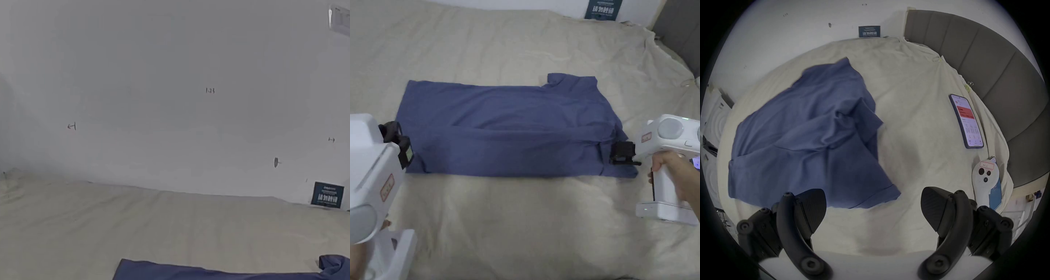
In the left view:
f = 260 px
Which one is closer to the lens, pixel 81,237 or pixel 14,153, in this image? Tell me briefly.
Pixel 81,237 is the nearer one.
Quick one: depth of the wall seen at 194,36? Tell me briefly.
The wall seen at 194,36 sits about 113.5 cm away.
I need to know if pixel 146,68 is closer than 70 cm to the camera. Return a boolean.
false
Tell me: pixel 338,173 or pixel 108,211, which is nearer the camera? Tell me briefly.
It's pixel 108,211.
What's the 3D distance pixel 338,173 to the wall seen at 194,36? Tell me briefly.
roughly 92.7 cm
Checking: how far is pixel 326,200 from my camera right now? Tell me briefly.
Looks like 110.8 cm.
Report the depth value at pixel 148,71. Tell me briefly.
I'd estimate 116.2 cm.
